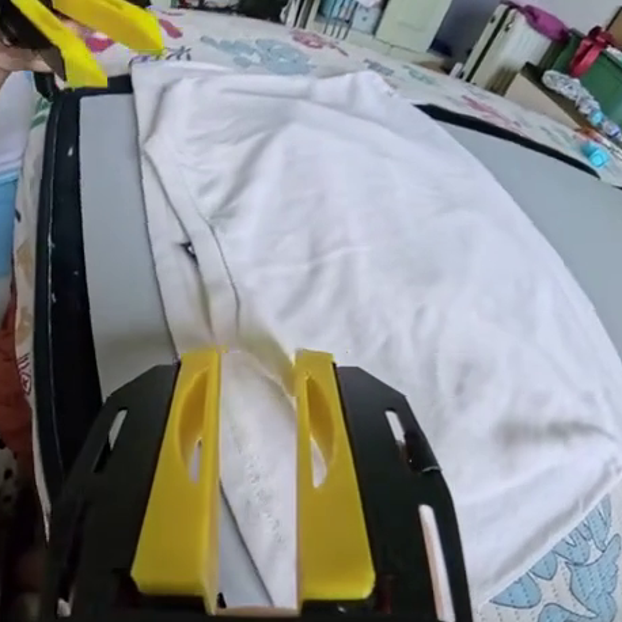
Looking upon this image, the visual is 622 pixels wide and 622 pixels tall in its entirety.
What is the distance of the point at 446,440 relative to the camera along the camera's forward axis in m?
0.273

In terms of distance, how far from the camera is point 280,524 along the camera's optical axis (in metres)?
0.210

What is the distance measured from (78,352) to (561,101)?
2707 mm

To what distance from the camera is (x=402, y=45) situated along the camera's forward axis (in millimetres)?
2907

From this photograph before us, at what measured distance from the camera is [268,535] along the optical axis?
20.5 centimetres

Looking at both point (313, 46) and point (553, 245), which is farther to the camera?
point (313, 46)

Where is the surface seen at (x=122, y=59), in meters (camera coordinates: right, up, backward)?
(-0.289, 0.424, -0.516)

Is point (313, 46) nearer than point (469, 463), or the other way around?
point (469, 463)

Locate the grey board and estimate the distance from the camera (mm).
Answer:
(103, 245), 289 mm

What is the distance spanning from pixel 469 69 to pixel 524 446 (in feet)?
10.761

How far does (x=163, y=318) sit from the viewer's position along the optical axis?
0.267 meters

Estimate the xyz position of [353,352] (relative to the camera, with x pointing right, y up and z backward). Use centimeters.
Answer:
(3.2, -3.0, -28.7)

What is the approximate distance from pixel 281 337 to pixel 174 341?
0.077 meters

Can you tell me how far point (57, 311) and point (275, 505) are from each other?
208mm

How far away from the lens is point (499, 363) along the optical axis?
333 mm

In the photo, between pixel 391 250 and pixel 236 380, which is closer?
pixel 236 380

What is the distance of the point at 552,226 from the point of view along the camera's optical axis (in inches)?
23.36

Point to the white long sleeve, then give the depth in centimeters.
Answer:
(368, 245), 35.7 centimeters

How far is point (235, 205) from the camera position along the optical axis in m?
0.344
